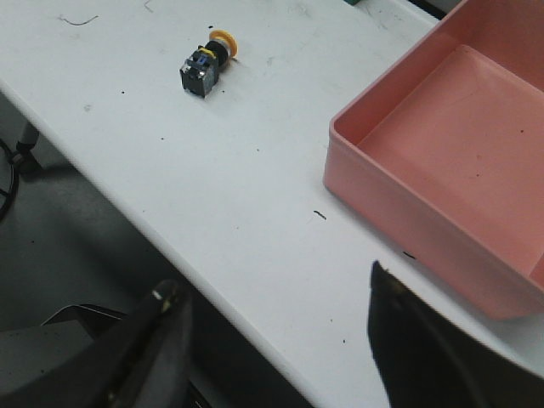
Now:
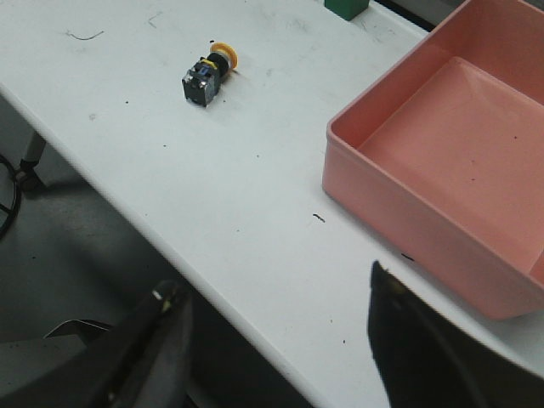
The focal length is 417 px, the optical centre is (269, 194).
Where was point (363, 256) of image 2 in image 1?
[363, 254]
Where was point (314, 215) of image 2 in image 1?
[315, 212]
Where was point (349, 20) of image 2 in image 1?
[353, 5]
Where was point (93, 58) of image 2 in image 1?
[87, 45]
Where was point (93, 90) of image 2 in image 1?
[88, 79]
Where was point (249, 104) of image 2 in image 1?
[249, 95]
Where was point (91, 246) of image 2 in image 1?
[90, 230]
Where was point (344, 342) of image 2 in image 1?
[344, 341]
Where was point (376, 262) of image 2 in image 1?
[377, 262]
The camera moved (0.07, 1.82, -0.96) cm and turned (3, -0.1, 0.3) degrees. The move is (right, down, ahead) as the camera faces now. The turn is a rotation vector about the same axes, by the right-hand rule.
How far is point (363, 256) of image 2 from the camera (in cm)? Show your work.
Match in image 1: (363, 254)
Lens distortion: small
Corrected for the turn = (363, 254) rotated by (-3, 0.1, -0.3) degrees = (365, 276)
Shift in y = 276 - 256 = 20 px
Pixels from centre = 276 - 194 = 82 px
Depth = (focal length * move down - pixels from centre * move ahead) / shift = (417 * 1.82 - 82 * (-0.96)) / 20 = (758.94 - (-78.72)) / 20 = 837.66 / 20 = 41.9 cm
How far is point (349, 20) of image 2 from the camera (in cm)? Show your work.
Match in image 1: (353, 5)
Lens distortion: small
Corrected for the turn = (353, 5) rotated by (-3, 0.1, -0.3) degrees = (351, 30)
Shift in y = 30 - 20 = 10 px
Pixels from centre = 30 - 194 = -164 px
Depth = (focal length * move down - pixels from centre * move ahead) / shift = (417 * 1.82 - (-164) * (-0.96)) / 10 = (758.94 - 157.44) / 10 = 601.5 / 10 = 60.1 cm
